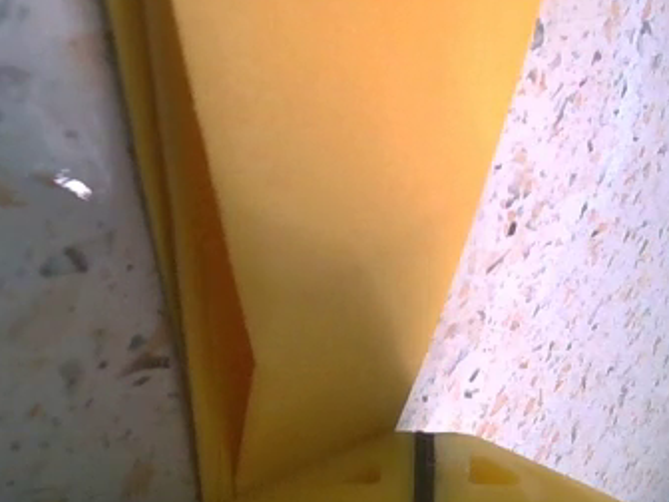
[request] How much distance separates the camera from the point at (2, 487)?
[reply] It's roughly 5.6 cm from the lens.
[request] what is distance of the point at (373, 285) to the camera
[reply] Close to 7.8 cm.
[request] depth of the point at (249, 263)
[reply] Roughly 6.4 cm.
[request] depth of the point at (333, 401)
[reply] I'd estimate 8.1 cm.
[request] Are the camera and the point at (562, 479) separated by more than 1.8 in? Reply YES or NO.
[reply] YES
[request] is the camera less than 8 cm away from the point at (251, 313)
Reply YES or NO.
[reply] YES
